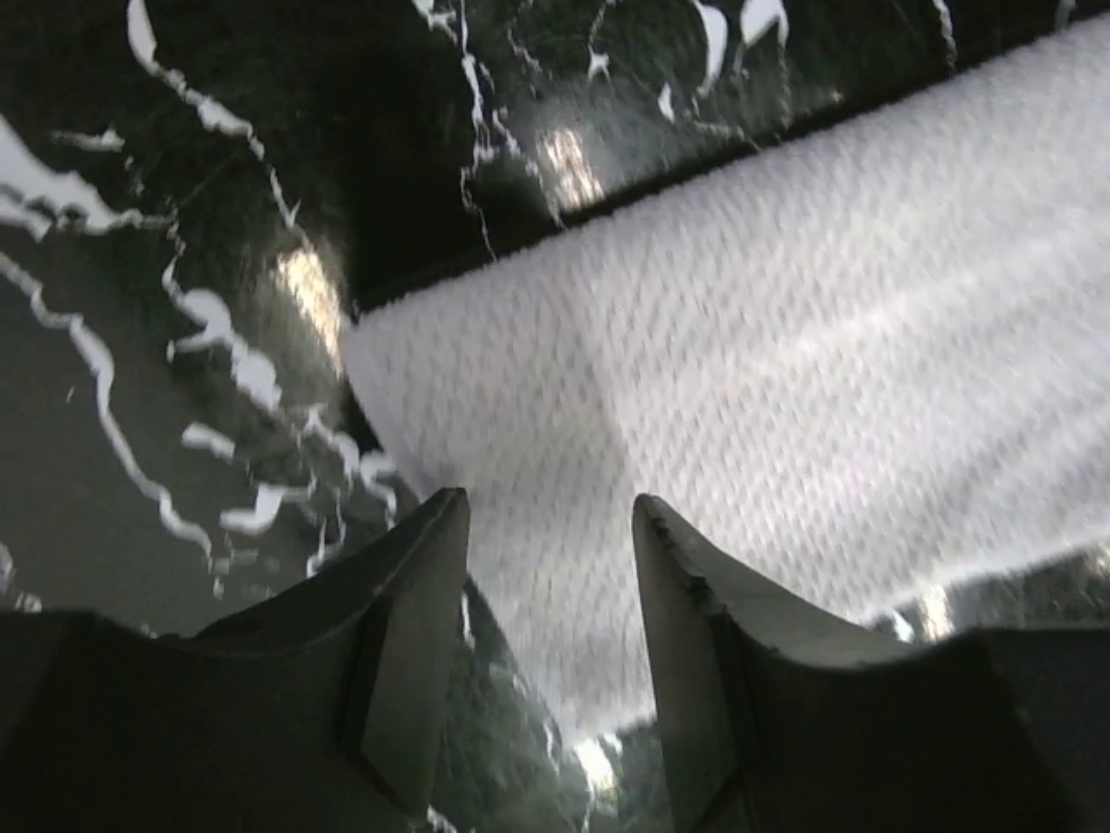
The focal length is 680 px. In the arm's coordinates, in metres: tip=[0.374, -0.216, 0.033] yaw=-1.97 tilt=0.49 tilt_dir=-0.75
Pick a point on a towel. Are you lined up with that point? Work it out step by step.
Towel: at (835, 346)
Going straight down, the gripper lands at: (543, 495)
Gap right in the image ~ 0.065 m
Gap up in the image ~ 0.034 m
Image right, in the arm's axes = (cos(yaw), sin(yaw)) = (cos(-1.97), sin(-1.97)) = (-0.389, -0.921)
Image up, in the arm's axes = (-sin(yaw), cos(yaw)) = (0.921, -0.389)
Move = gap right * image right + gap up * image up = 0.065 * (-0.389, -0.921) + 0.034 * (0.921, -0.389) = (0.006, -0.073) m
Target = tip + move = (0.374, -0.216) + (0.006, -0.073) = (0.380, -0.289) m
Length of the move = sqrt(0.006**2 + (-0.073)**2) = 0.073 m
Lined up (within 0.02 m)? 0.073 >= 0.02, so no
